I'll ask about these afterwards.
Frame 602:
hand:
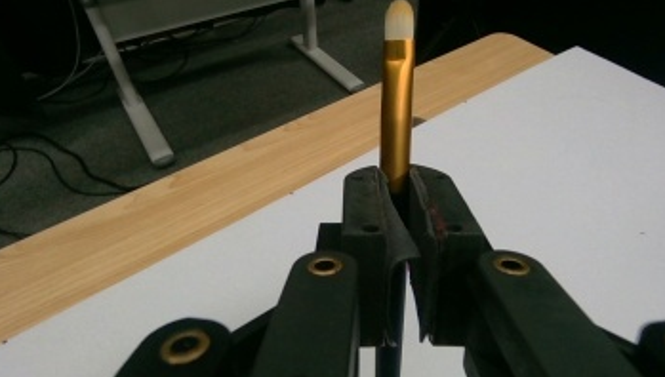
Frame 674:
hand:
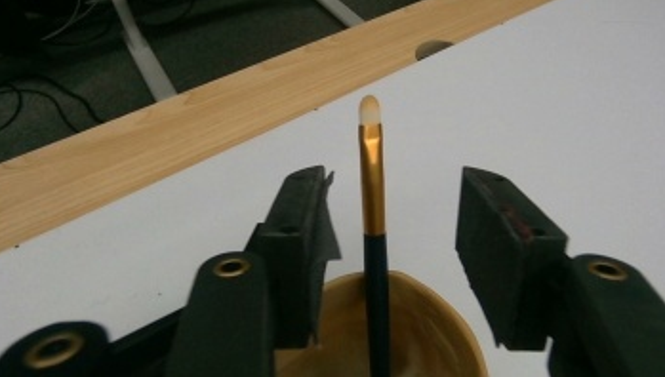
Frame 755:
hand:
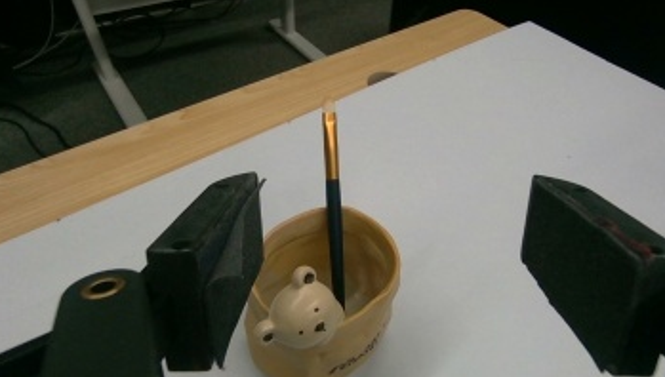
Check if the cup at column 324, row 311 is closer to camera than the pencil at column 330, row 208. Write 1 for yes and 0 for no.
1
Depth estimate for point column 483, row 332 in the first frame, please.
About 2.9 inches.
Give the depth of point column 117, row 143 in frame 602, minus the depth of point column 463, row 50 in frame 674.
43.0 inches.
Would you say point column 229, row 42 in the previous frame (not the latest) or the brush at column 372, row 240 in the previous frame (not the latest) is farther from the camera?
Point column 229, row 42 in the previous frame (not the latest).
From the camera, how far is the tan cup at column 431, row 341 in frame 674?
About 5.9 inches.
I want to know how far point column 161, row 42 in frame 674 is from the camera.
About 59.8 inches.
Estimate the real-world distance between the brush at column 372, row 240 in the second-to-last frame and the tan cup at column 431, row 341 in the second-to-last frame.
About 2.3 inches.
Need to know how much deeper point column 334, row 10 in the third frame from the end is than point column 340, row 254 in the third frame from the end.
About 75.8 inches.
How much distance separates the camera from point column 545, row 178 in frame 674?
About 10.3 inches.
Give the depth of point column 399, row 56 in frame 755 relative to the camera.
About 20.3 inches.
